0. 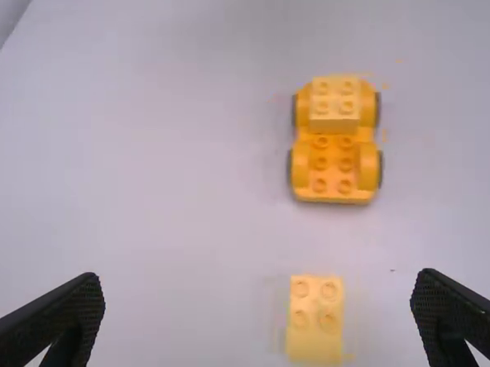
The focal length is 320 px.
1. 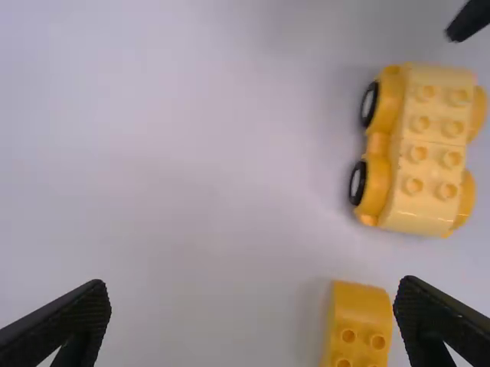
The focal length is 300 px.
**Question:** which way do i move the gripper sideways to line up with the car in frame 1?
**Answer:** right

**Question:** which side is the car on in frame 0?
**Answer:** right

